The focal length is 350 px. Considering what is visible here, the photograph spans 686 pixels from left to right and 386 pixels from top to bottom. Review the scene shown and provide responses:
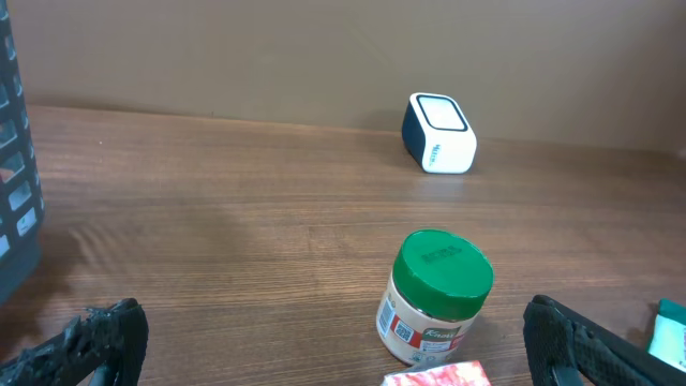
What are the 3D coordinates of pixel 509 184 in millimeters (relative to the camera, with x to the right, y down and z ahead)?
(263, -15, 550)

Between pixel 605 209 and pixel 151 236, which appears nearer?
pixel 151 236

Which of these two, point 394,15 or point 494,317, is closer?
point 494,317

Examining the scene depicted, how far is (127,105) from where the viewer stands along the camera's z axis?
54.4 cm

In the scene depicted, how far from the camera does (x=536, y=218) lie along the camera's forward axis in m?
0.478

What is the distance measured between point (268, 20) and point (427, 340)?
0.483m

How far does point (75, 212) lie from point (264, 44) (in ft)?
1.133

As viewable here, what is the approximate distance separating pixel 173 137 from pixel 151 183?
0.121 meters

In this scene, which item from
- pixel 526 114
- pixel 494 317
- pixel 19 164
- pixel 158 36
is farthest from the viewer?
pixel 526 114

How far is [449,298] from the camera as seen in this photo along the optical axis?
8.66 inches

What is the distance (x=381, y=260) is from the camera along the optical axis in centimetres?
35.7

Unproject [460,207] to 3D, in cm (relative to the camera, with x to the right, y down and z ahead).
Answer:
(15.7, 1.8, 46.9)

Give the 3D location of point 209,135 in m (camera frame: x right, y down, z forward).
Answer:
(-0.201, -0.088, 0.520)

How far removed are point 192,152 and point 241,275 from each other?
0.773 ft

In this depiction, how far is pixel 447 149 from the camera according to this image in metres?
0.519

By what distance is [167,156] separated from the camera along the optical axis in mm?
452

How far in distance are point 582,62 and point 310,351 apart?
2.369ft

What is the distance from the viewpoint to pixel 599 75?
67.9 cm

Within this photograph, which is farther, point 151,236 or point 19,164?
point 151,236

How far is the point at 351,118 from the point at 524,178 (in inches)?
12.36

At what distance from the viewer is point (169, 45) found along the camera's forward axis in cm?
50.9

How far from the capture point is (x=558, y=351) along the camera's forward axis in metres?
0.078

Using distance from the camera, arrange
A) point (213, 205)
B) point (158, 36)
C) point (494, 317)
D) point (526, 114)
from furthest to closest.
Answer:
point (526, 114)
point (158, 36)
point (213, 205)
point (494, 317)
